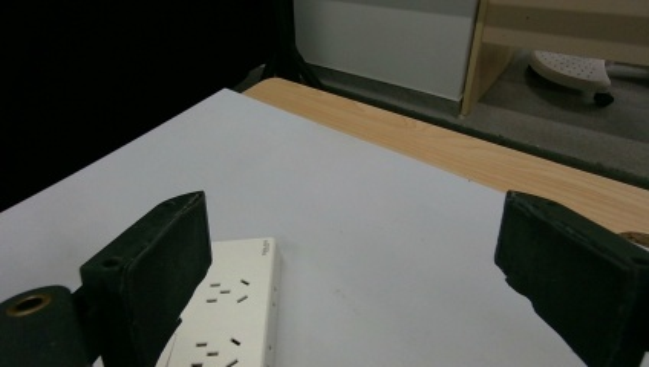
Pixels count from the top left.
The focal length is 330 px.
Operator: I need to know which of pixel x=374, y=276 and pixel x=260, y=185 is farther from the camera.
Robot: pixel x=260, y=185
Operator: 200cm — is pixel x=505, y=110 closer than that to the camera? Reply YES or NO.
Robot: YES
Operator: Camera-to-pixel x=314, y=129 range?
Robot: 42.9cm
Operator: Which one's nearer, pixel x=65, y=265 or pixel x=400, y=28?
Robot: pixel x=65, y=265
Operator: How far are pixel x=65, y=265 and pixel x=314, y=129 from each other?
Robot: 30.0cm
Operator: i need the depth for pixel x=429, y=86
Robot: 142.7cm
